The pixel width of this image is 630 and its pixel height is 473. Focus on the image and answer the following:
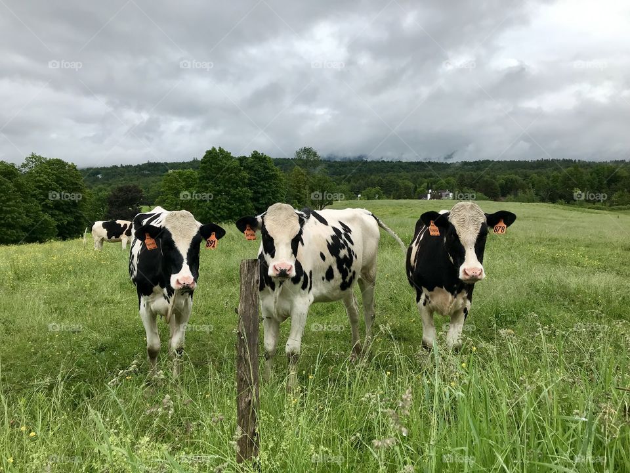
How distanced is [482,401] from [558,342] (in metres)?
1.73

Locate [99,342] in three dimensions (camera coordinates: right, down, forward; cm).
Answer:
(-363, 178, 686)

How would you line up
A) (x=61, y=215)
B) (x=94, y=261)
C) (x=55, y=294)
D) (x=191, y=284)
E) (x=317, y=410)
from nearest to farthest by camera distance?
(x=317, y=410) → (x=191, y=284) → (x=55, y=294) → (x=94, y=261) → (x=61, y=215)

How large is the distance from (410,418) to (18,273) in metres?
11.8

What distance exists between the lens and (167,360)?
17.4ft

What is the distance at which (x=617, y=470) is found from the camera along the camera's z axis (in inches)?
94.7

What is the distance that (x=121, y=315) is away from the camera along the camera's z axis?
821 centimetres

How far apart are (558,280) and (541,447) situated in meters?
8.40

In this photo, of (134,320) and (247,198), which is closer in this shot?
(134,320)

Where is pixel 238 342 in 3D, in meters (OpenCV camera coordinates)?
(-0.56, 0.77, 2.97)

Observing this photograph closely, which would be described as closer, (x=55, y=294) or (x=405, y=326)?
(x=405, y=326)

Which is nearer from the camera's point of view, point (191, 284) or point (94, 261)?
point (191, 284)

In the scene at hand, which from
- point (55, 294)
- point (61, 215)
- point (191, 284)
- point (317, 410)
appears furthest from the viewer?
point (61, 215)

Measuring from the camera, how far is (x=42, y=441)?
11.0ft

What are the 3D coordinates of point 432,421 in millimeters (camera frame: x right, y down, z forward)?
(799, 1260, 2779)

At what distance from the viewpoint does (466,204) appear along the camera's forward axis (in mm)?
5242

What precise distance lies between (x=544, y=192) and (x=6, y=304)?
233 feet

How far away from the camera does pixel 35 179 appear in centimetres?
4069

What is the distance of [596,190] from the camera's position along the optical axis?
66438mm

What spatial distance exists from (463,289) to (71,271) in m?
10.7

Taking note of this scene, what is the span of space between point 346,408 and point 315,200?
54782 millimetres

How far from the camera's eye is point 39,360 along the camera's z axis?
616cm

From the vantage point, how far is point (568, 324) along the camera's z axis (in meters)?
7.04
